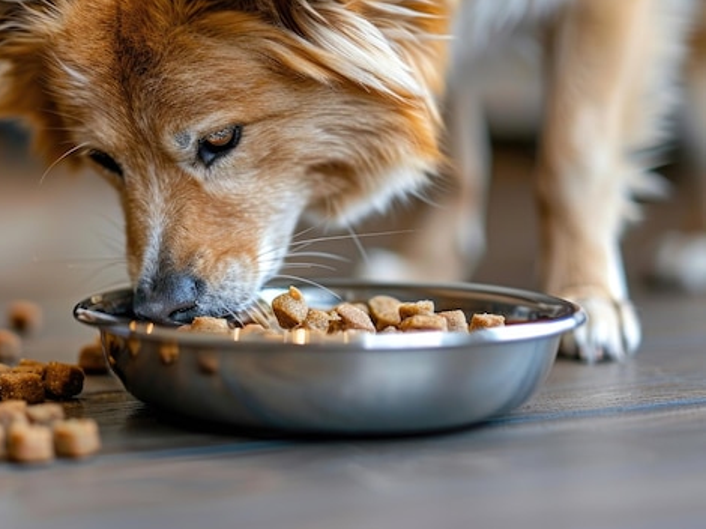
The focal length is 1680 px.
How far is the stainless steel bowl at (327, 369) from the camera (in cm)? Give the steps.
Edge pixels: (74, 318), (583, 318)
Physical size ≈ 18.8 cm
Size in the image = 583 − 74 = 509 px
Distance from the camera = focal length × physical size ÷ size in the image = 1680 × 18.8 ÷ 509 = 62.1 cm
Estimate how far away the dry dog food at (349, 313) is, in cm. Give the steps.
Edge pixels: (196, 320), (505, 324)
Physical size ≈ 12.6 cm
Size in the image = √((505 − 196)² + (324 − 320)²) = 309 px
Distance from the camera = focal length × physical size ÷ size in the image = 1680 × 12.6 ÷ 309 = 68.5 cm
